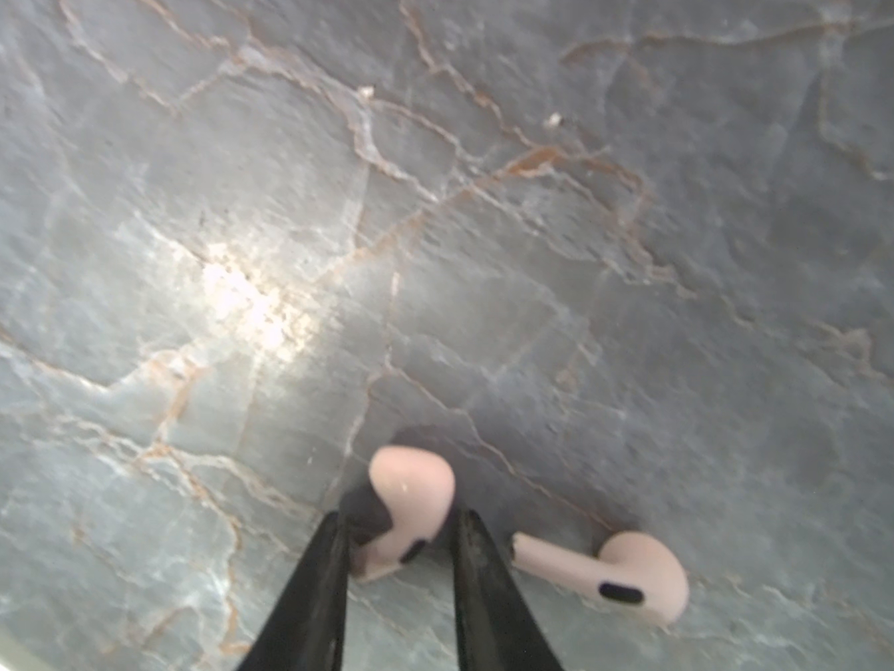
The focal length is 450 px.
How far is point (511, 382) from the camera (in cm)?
8.9
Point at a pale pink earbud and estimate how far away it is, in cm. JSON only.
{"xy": [412, 477], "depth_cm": 9.2}
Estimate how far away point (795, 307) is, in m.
0.083
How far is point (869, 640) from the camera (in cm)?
9.6
